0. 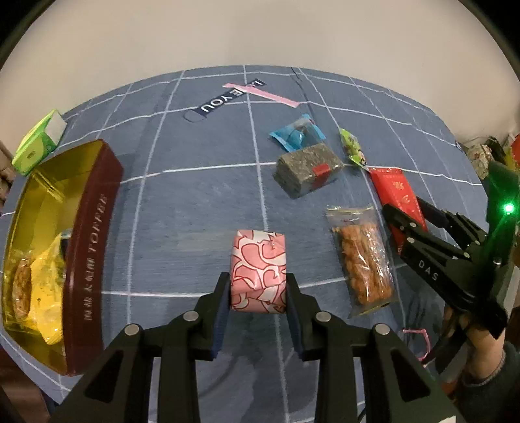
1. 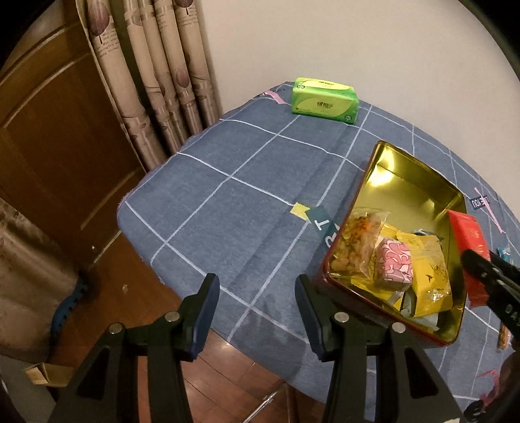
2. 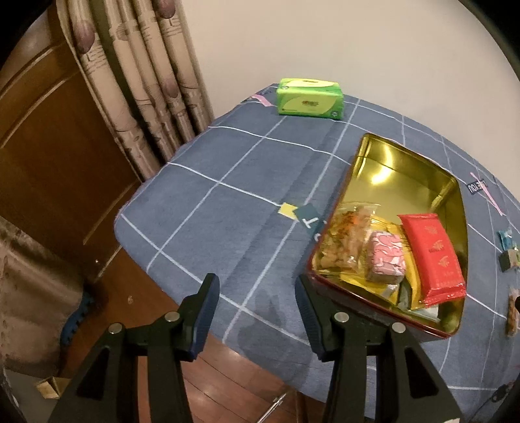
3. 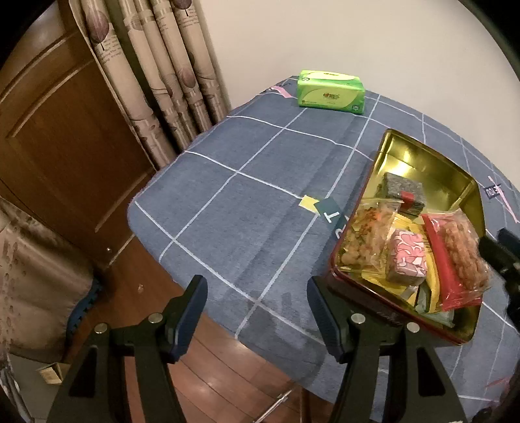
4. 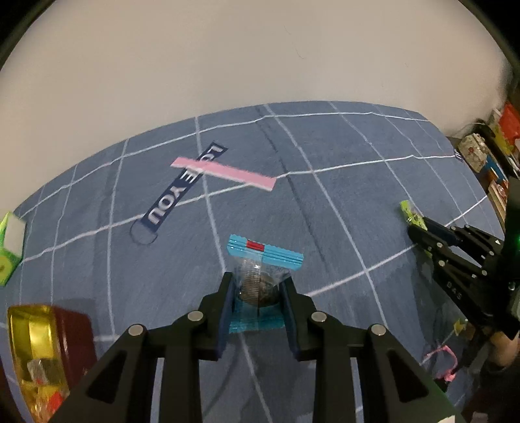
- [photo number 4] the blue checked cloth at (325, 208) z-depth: 19.7 centimeters
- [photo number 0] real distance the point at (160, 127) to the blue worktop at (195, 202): 13.9 centimeters
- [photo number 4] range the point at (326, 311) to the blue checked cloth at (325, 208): 10.2 centimeters
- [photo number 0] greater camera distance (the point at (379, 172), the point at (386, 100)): the point at (386, 100)
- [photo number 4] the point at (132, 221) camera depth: 19.1 centimeters
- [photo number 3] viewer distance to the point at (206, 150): 31.0 centimeters
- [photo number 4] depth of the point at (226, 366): 12.9 centimeters
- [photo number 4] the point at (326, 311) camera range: 14.9 centimeters
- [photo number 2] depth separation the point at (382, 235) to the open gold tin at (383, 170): 9.9 centimeters
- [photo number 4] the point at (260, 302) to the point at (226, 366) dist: 8.1 centimeters
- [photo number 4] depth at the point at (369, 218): 19.2 centimeters
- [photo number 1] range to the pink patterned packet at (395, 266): 14.1 centimeters
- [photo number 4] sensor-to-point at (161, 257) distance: 17.3 centimeters
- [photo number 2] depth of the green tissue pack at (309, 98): 31.9 centimeters
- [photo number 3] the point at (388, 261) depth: 14.0 centimeters
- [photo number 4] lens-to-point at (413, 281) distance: 15.6 centimeters
